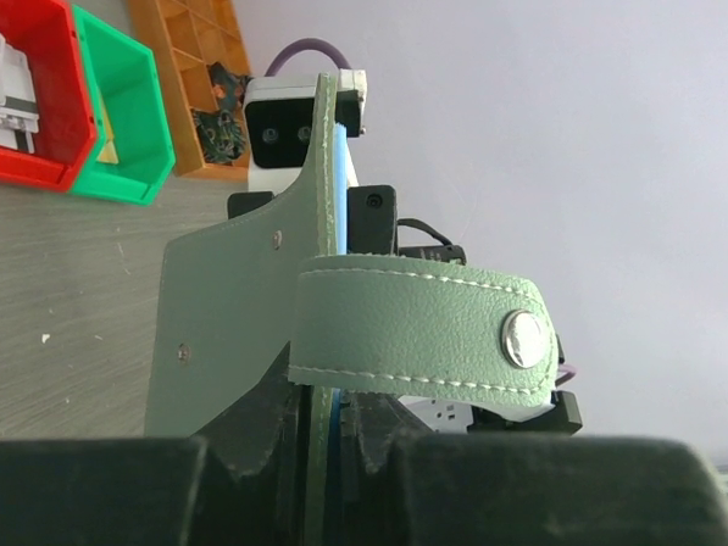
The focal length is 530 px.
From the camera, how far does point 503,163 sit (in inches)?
34.54

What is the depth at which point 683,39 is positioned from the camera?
2.607 ft

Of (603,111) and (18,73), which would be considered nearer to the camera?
(18,73)

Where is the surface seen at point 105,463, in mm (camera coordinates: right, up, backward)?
(-16, -12, -31)

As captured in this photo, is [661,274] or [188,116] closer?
[188,116]

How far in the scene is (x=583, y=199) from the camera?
0.853 metres

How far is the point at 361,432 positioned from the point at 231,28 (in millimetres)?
1010

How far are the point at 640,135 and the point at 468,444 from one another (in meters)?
0.914

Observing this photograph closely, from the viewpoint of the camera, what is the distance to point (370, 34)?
907 millimetres

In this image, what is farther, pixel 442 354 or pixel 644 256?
pixel 644 256

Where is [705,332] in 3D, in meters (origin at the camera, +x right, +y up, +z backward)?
(0.518, -0.091, -0.831)

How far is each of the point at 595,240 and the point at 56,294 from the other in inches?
29.90

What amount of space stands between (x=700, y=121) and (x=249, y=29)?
75.2 centimetres

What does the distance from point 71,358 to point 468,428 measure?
1.345 feet

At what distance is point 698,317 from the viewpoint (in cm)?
83.1

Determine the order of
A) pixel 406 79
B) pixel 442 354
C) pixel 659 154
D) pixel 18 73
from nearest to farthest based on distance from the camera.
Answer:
pixel 442 354, pixel 18 73, pixel 659 154, pixel 406 79

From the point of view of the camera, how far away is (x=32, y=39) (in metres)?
0.497

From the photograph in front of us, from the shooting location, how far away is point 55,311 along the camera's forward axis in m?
0.486

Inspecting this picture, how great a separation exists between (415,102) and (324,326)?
861 millimetres

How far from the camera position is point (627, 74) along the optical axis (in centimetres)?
81.8

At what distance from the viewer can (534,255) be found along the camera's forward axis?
881mm

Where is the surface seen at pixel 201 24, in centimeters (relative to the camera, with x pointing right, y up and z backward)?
(-26.3, 40.2, -84.1)

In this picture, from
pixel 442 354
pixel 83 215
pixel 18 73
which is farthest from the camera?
pixel 83 215
